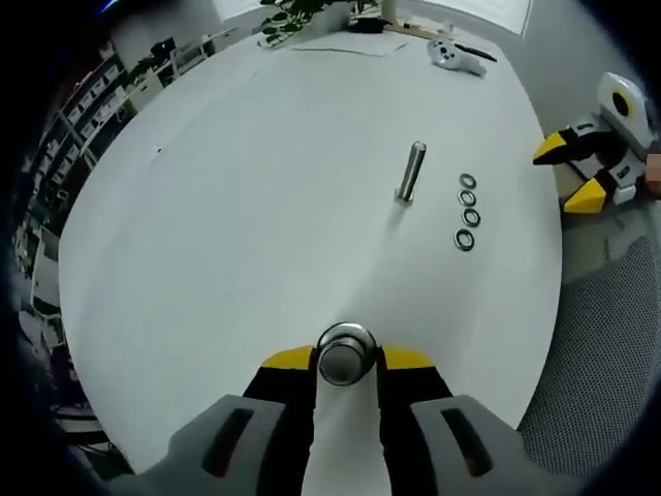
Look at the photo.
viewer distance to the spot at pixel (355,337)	12.8 centimeters
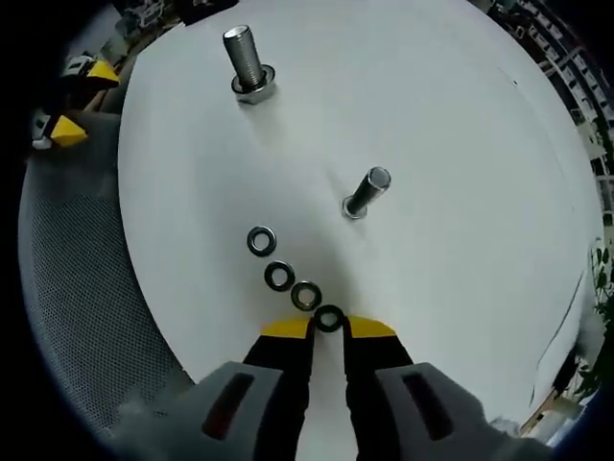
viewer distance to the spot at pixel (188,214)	12.9 centimeters
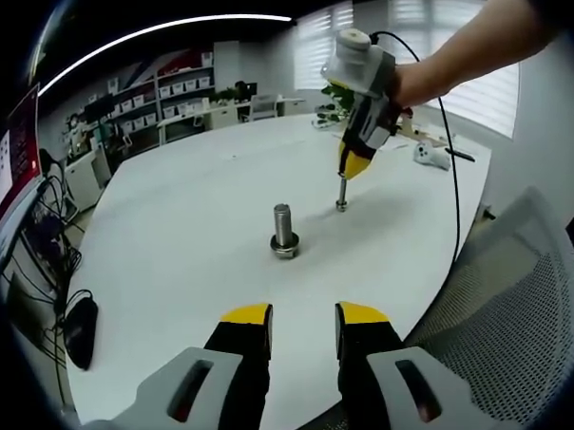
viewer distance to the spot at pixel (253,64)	426.7 centimeters
